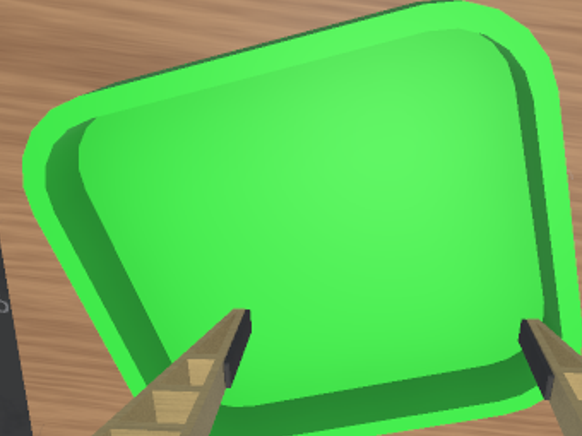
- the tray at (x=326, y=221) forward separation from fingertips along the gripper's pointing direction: 4.9 centimeters.
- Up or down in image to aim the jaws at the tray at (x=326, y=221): Up.
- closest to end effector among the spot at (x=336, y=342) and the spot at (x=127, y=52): The spot at (x=336, y=342).
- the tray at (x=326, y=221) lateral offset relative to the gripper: Left: 2.2 centimeters.
